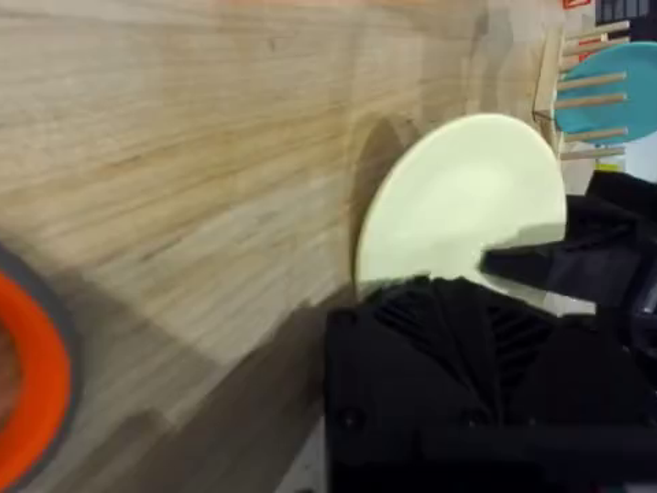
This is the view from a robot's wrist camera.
As the crow flies, pixel 477,84 to the dish rack at 570,85 is 8 inches.
Between pixel 530,264 and pixel 597,99, the object deeper in the scene is pixel 597,99.
The estimated depth of the teal plate at 631,80 from the camera is 19 inches.
Seen from the camera, the dish rack at 570,85 lies at a depth of 19 inches.
The distance from the teal plate at 631,80 to pixel 93,308 is 21 inches.
From the viewpoint of this photo, pixel 477,84 is 13 inches away.
The range from the camera to pixel 427,71 is 10 inches.
Pixel 597,99 and pixel 226,311 sit about 19 inches from each other.
